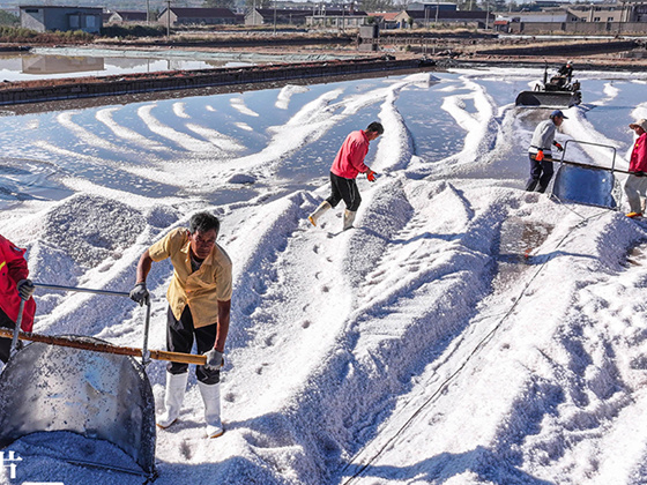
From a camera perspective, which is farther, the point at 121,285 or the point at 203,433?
the point at 121,285

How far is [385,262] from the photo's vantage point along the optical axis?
7471mm

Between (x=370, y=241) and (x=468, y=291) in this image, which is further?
(x=370, y=241)

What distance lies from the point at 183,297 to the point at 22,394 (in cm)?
109

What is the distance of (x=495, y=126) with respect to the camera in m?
17.1

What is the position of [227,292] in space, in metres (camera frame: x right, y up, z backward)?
(-0.56, -0.29, -3.83)

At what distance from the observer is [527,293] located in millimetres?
6762

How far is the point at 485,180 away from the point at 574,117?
787 centimetres

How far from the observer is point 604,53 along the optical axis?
152 feet

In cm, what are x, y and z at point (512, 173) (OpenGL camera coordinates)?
(341, 125, -1258)

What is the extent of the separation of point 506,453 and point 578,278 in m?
3.17

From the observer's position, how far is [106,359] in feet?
12.3

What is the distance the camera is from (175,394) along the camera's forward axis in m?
4.21

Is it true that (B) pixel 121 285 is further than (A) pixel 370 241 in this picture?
No

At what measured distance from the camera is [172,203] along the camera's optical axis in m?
9.73

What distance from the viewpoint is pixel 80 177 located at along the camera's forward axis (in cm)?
1151

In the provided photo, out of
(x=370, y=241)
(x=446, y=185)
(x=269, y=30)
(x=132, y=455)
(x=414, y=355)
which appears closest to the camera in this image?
(x=132, y=455)

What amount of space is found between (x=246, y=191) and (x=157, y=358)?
732 centimetres

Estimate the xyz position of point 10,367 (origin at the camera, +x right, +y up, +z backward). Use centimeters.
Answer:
(-175, -70, -359)

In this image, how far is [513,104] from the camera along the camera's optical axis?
69.1ft

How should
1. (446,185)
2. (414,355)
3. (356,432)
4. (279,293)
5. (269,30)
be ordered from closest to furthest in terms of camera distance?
(356,432) → (414,355) → (279,293) → (446,185) → (269,30)

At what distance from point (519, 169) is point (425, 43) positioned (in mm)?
40335

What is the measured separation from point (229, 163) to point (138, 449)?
373 inches
